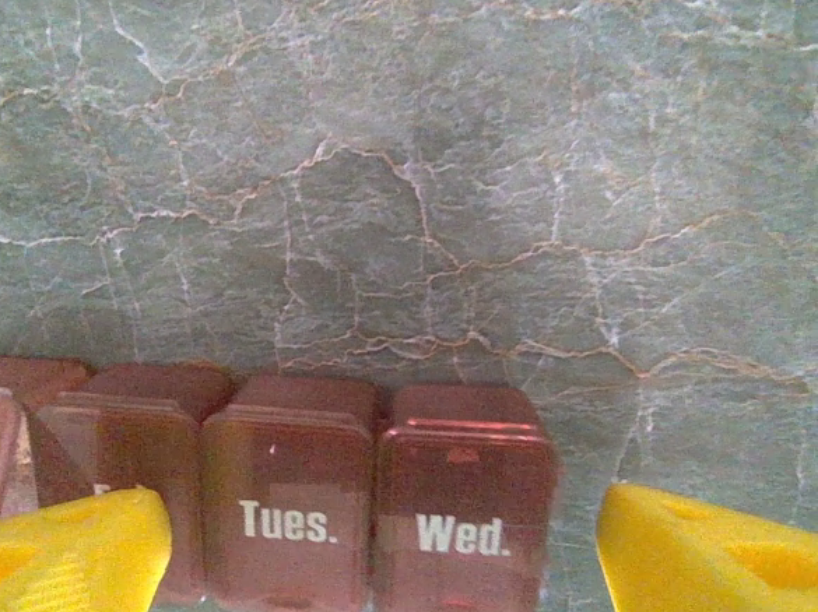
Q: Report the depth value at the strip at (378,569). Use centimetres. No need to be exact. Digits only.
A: 9
